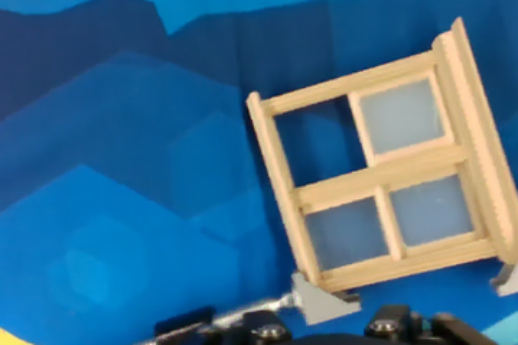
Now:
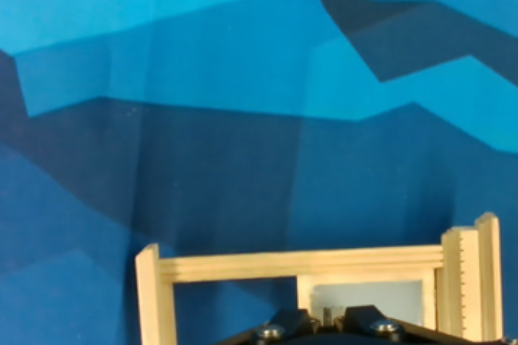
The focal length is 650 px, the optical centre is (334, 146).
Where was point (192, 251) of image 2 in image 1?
[280, 92]
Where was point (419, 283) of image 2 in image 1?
[426, 80]
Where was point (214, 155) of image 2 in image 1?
[279, 33]
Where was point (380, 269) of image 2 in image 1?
[398, 76]
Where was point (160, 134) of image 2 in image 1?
[244, 29]
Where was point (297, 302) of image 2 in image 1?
[354, 114]
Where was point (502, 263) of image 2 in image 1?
[482, 58]
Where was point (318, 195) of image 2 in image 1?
[349, 43]
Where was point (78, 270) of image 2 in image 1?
[215, 124]
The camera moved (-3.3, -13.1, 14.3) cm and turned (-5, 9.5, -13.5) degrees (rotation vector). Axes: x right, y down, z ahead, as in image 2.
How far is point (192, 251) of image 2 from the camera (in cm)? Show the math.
Same point in image 1: (280, 92)
Lens distortion: small
Corrected for the turn = (280, 92) rotated by (5, -9.5, 13.5) degrees = (190, 8)
Disparity in y = 8 - 251 = -243 px
Pixels from centre = 8 - 146 = -138 px
Depth = (focal length * move down - pixels from centre * move ahead) / disparity = (650 * (-13.1) - (-138) * 14.3) / (-243) = (-8515 - (-1973.4)) / (-243) = -6541.6 / (-243) = 26.9 cm
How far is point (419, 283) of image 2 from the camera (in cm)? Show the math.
Same point in image 1: (426, 80)
Lens distortion: small
Corrected for the turn = (426, 80) rotated by (5, -9.5, 13.5) degrees = (338, 34)
Disparity in y = 34 - 283 = -249 px
Pixels from centre = 34 - 146 = -112 px
Depth = (focal length * move down - pixels from centre * move ahead) / disparity = (650 * (-13.1) - (-112) * 14.3) / (-249) = (-8515 - (-1601.6)) / (-249) = -6913.4 / (-249) = 27.8 cm
